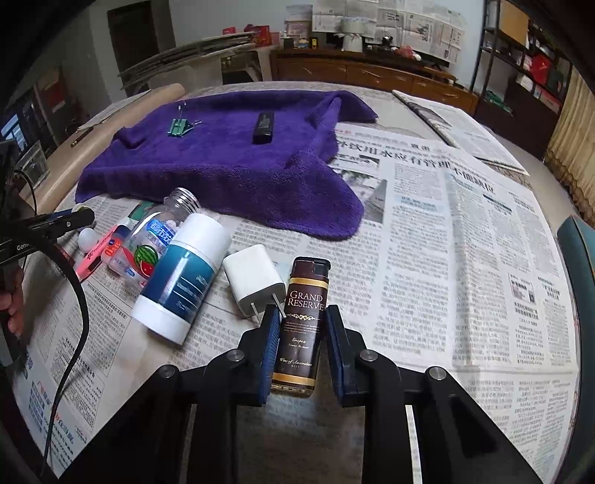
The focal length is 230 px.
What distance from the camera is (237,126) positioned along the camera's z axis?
0.268 m

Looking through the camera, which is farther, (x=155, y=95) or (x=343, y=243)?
(x=155, y=95)

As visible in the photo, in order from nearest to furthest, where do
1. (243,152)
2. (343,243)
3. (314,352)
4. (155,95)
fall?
(314,352) < (343,243) < (243,152) < (155,95)

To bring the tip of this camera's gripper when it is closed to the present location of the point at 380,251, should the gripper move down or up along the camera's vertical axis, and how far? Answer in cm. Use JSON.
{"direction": "up", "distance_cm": 3.9}

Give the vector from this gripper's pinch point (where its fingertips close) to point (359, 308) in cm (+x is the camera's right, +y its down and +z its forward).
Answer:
(3.3, -0.4, 0.3)

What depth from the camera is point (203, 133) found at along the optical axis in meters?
0.265

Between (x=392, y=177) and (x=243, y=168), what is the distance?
0.461ft

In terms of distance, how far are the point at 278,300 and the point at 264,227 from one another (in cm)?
6.5

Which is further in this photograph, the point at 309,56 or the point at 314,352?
the point at 309,56

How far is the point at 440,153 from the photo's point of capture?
22.4cm

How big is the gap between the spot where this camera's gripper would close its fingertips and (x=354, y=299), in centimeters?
3.3

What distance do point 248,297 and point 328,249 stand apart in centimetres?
6.8

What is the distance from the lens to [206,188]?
0.542 feet

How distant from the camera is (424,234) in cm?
16.1

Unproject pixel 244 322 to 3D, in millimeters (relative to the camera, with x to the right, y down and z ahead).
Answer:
(-34, 41, 129)

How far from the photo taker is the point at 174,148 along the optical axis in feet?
0.820

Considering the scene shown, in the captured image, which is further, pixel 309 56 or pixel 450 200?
pixel 309 56

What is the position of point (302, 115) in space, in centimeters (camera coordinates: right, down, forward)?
(0.0, -18.9, 27.2)

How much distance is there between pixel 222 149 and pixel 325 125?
0.119 meters

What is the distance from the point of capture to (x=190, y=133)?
271mm

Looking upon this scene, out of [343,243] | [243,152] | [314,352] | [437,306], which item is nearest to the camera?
[314,352]

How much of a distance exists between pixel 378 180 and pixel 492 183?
0.558ft

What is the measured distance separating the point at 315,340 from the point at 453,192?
0.194m

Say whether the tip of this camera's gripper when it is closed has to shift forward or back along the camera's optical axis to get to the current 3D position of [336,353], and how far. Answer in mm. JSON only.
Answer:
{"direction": "back", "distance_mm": 48}

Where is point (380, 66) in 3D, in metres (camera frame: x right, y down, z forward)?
(0.637, -1.524, 1.318)

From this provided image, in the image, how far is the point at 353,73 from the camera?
56.74 inches

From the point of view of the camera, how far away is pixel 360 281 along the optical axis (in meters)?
0.142
